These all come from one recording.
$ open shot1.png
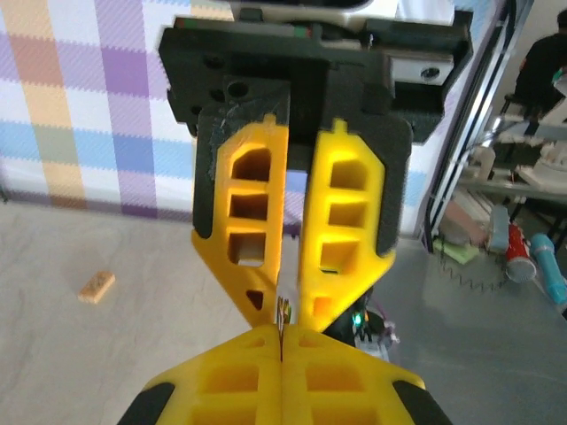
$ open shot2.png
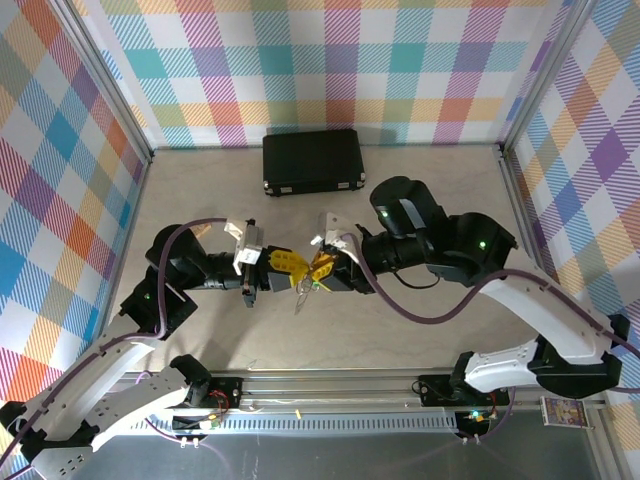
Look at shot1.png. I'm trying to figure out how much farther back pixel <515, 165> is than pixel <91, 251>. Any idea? 583 mm
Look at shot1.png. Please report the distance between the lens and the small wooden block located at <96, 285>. 579 mm
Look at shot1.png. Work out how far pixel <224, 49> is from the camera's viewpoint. 100 mm
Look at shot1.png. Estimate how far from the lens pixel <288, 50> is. 101 mm
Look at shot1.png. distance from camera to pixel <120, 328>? 529 mm
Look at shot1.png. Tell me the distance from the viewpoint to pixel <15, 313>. 527 mm
